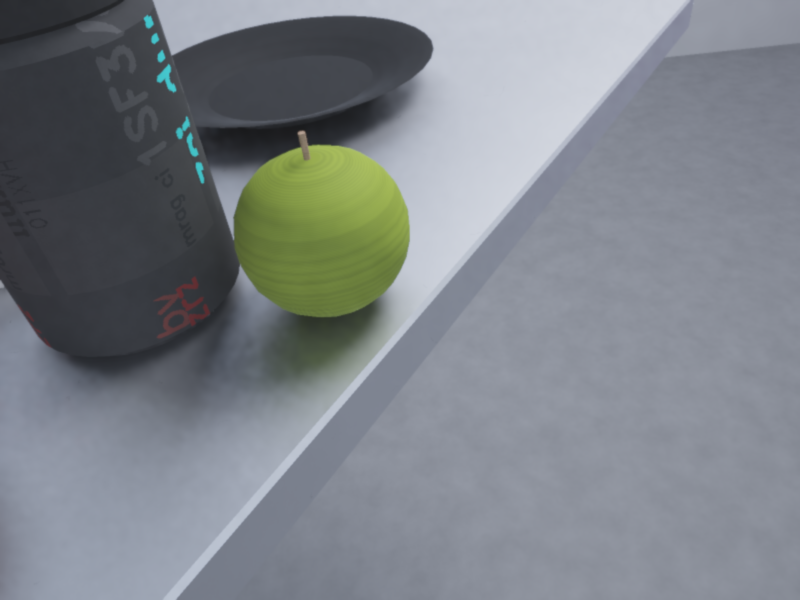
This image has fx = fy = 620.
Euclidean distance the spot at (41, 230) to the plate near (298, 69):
312 millimeters.
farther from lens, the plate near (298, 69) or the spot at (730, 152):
The spot at (730, 152).
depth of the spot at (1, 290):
293 millimeters.
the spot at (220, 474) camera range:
200 millimeters.
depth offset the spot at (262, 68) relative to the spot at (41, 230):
278 millimeters.
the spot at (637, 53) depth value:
437 millimeters.
